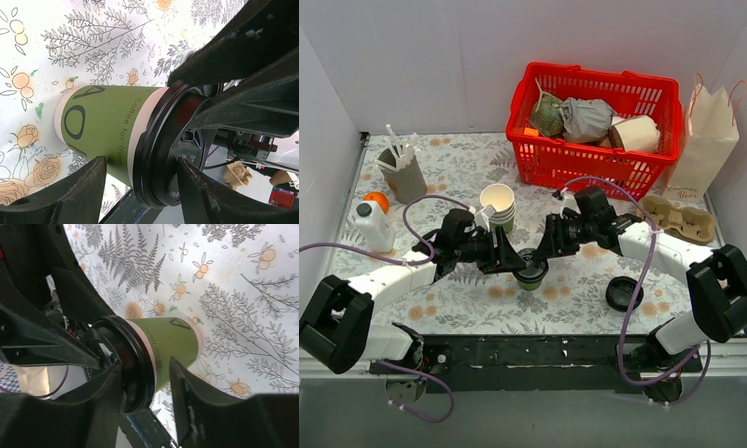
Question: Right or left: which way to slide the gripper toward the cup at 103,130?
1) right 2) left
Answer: 2

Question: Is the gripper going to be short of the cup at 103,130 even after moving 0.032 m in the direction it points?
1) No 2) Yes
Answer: 1

